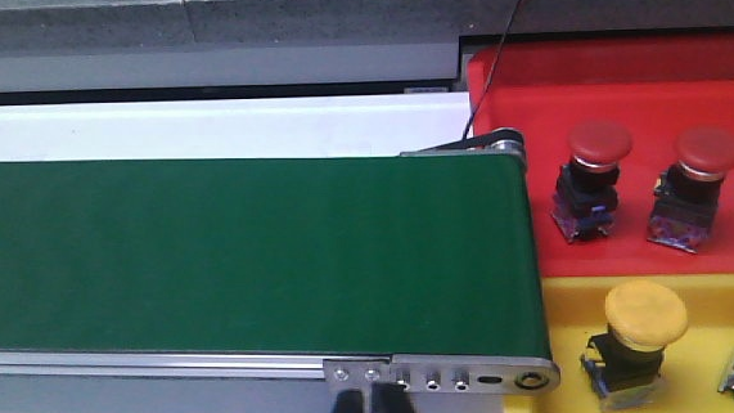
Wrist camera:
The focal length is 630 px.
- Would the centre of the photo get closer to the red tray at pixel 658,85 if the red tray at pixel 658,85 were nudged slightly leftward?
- Yes
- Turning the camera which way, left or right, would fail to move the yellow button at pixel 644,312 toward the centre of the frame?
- Left
